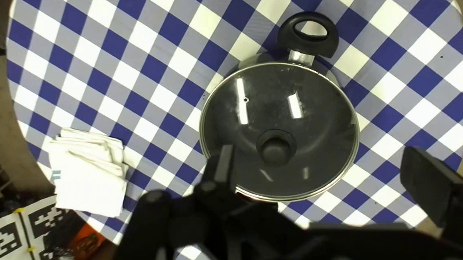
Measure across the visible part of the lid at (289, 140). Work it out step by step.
True span ≈ 24.5 cm
Opposite edges: (230, 75), (331, 186)
Span in pixels = √((331 − 230)² + (186 − 75)²) = 150 px
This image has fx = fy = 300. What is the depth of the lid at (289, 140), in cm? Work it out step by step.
Distance from the camera = focal length × true span ÷ span in pixels = 300 × 24.5 ÷ 150 = 49.0 cm
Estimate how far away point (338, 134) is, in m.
0.469
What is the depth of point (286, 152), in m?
0.423
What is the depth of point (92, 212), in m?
0.754
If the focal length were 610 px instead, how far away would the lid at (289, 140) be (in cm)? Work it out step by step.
Distance from the camera = focal length × true span ÷ span in pixels = 610 × 24.5 ÷ 150 = 99.6 cm
